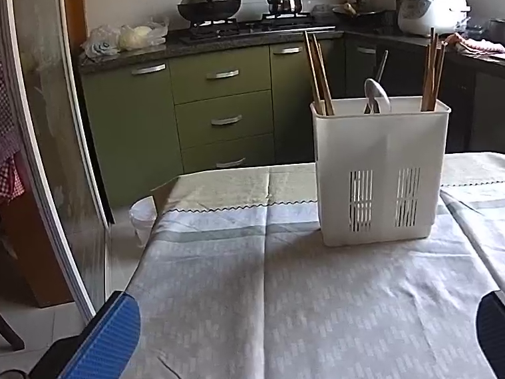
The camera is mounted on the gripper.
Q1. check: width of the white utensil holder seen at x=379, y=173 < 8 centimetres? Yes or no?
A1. No

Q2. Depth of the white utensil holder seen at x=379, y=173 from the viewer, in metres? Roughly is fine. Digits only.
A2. 0.43

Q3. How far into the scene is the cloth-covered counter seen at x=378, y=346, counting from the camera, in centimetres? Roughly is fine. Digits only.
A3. 33

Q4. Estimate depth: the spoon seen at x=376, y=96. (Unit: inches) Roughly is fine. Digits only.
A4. 17

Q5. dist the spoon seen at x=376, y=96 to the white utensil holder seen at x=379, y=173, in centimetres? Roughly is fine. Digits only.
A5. 9

